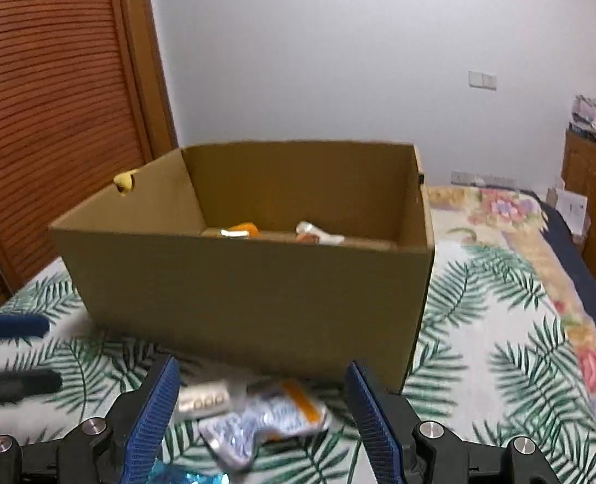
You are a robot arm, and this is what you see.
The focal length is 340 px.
What is the depth value of the spot at [522, 291]? In cm, please. Just the number.
30.8
Range to the spot at [162, 307]? In cm, please. Just the number.
24.3
Could you figure out which of the spot at [10, 211] and the spot at [414, 380] is farther away?
spot at [10, 211]
